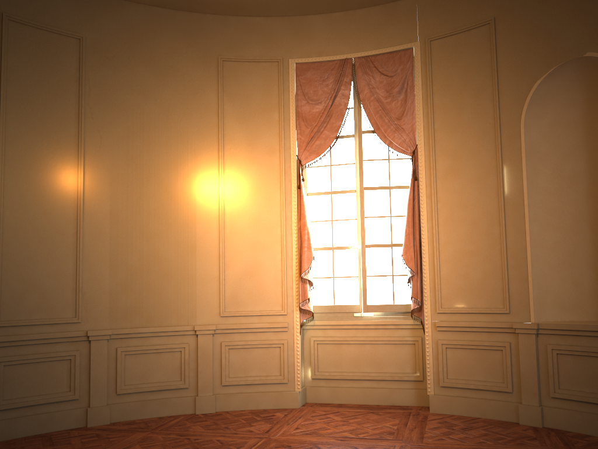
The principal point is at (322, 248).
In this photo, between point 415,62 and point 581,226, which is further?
point 415,62

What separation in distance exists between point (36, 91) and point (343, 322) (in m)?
3.75

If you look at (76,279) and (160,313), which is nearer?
(76,279)

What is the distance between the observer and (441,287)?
5.12m

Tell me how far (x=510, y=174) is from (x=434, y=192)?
0.74 m

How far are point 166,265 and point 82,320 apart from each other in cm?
94

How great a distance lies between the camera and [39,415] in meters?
4.62

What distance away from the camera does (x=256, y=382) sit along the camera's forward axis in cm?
540

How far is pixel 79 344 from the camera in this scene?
4899 mm

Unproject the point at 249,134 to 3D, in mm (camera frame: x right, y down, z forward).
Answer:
(-804, -1242, 5637)

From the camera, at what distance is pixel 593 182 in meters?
4.70

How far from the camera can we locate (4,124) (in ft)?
15.2

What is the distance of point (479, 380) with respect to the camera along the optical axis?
4.88 metres

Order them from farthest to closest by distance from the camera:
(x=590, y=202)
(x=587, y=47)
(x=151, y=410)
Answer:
1. (x=151, y=410)
2. (x=590, y=202)
3. (x=587, y=47)

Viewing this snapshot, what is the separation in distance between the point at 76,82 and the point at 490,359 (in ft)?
15.7

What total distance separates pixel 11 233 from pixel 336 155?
3.29 meters

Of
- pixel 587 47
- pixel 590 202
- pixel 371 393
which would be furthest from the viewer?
pixel 371 393

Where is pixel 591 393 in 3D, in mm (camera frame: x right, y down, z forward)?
(2191, 1178, 4219)

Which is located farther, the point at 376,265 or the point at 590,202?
the point at 376,265

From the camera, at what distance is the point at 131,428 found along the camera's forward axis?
4.73 m

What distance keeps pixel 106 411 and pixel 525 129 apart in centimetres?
472

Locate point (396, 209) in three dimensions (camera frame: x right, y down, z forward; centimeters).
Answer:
(79, -42, 555)

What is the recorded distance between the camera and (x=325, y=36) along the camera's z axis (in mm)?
5702
